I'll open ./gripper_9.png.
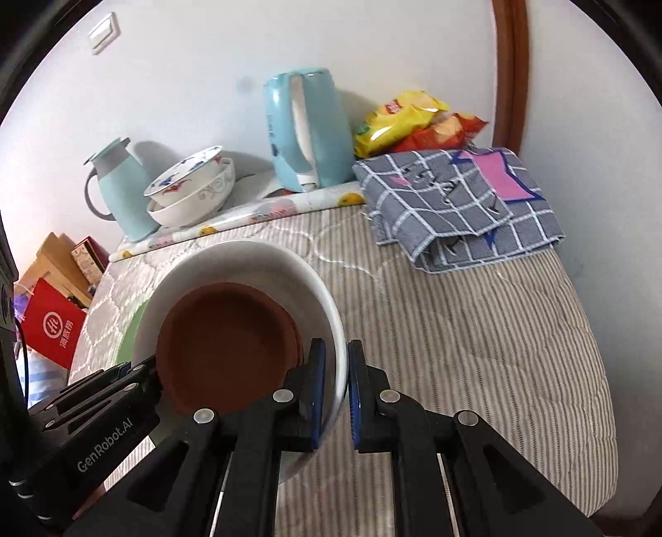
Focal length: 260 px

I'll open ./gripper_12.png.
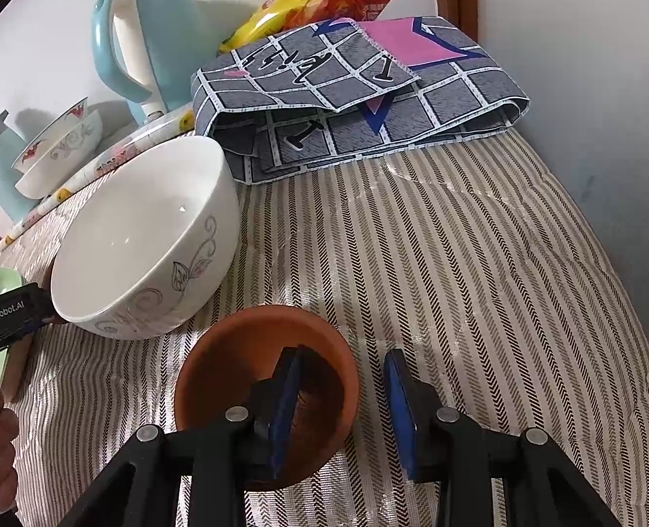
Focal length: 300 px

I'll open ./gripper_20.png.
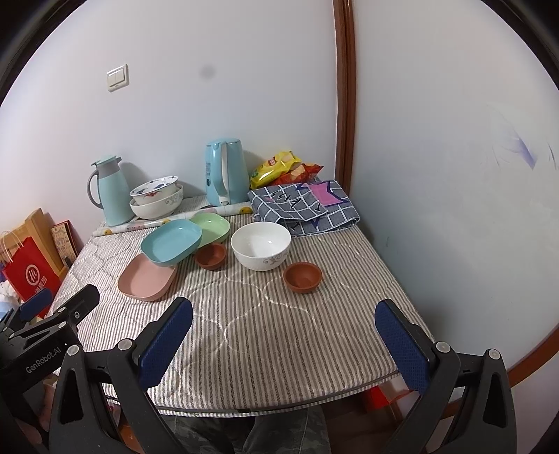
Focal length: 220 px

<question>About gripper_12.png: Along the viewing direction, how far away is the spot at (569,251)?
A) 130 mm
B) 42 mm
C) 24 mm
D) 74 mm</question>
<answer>A</answer>
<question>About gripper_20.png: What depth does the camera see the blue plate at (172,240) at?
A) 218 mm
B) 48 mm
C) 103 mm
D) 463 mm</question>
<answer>D</answer>
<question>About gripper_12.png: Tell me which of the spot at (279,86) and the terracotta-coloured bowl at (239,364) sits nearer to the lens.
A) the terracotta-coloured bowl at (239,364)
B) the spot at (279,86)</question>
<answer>A</answer>
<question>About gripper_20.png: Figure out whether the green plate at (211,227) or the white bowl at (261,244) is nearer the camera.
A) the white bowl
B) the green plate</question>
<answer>A</answer>
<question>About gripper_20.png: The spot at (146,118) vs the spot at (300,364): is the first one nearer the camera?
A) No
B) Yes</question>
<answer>A</answer>
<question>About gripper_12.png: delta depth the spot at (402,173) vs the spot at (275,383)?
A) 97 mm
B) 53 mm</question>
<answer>A</answer>
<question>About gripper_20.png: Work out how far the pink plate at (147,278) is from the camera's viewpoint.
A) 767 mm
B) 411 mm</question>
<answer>B</answer>
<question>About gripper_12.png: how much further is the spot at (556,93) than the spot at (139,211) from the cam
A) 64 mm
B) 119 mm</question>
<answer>A</answer>
